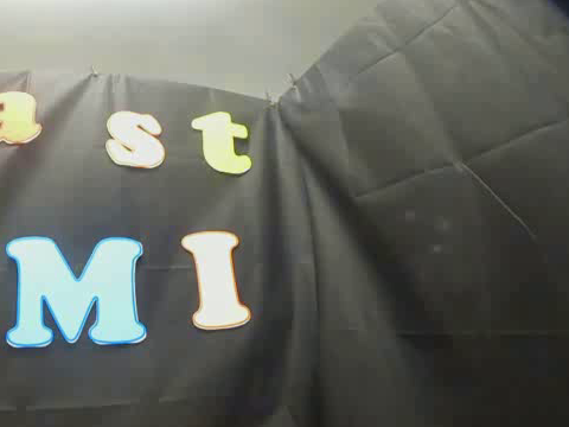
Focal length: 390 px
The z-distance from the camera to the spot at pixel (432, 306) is 76.3cm.
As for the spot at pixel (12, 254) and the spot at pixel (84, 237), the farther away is the spot at pixel (84, 237).
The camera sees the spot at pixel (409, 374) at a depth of 74.7cm.
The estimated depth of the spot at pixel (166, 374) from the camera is 79.4cm.
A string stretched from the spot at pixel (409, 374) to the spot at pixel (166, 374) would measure 56.3cm.
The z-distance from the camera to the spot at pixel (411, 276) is 82.8cm.
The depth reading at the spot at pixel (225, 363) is 87.9cm.
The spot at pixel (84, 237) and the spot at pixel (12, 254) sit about 18.6cm from each other.
